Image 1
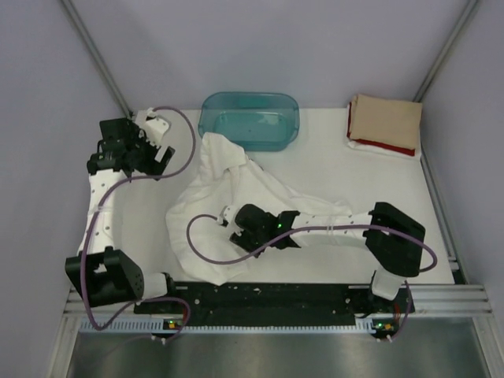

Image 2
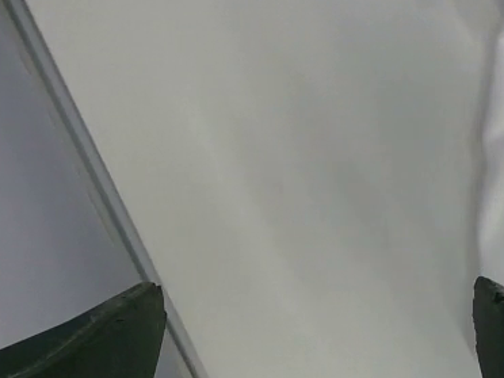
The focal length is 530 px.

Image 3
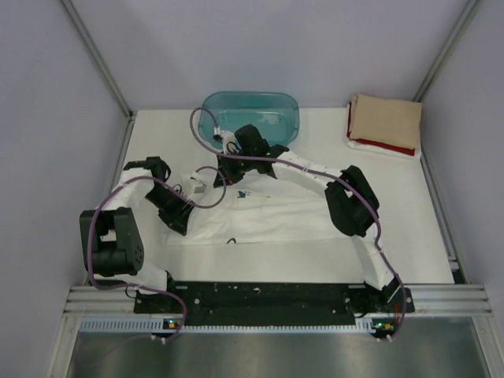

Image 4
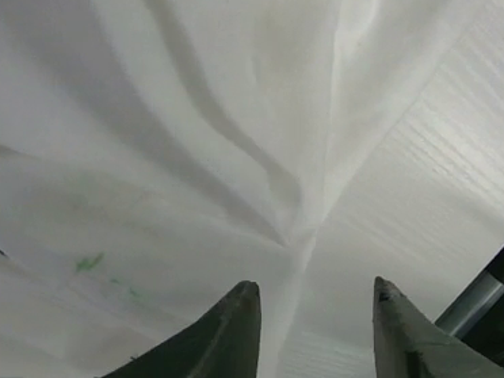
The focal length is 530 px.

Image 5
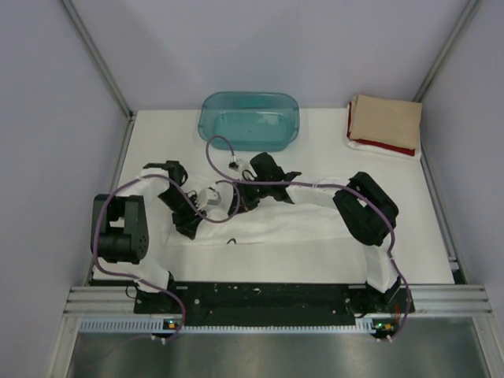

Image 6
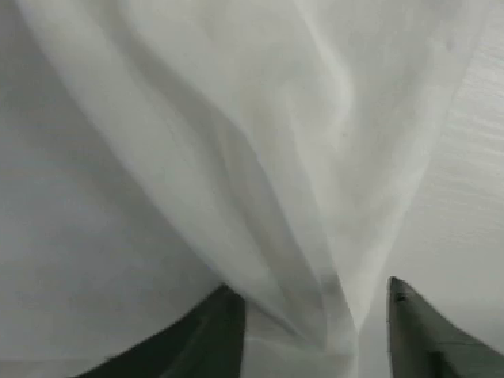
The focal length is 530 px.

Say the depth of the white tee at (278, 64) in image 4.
169 mm
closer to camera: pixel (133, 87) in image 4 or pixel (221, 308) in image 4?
pixel (221, 308) in image 4
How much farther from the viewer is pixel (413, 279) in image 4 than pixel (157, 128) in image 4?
75 mm
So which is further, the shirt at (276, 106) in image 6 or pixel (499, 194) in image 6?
pixel (499, 194) in image 6
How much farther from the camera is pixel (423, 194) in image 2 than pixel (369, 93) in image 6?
185 mm
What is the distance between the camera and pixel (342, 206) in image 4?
208 mm
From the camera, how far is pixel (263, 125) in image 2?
378 mm
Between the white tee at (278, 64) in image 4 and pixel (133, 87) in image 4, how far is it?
45 mm
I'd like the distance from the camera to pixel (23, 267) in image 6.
143 mm
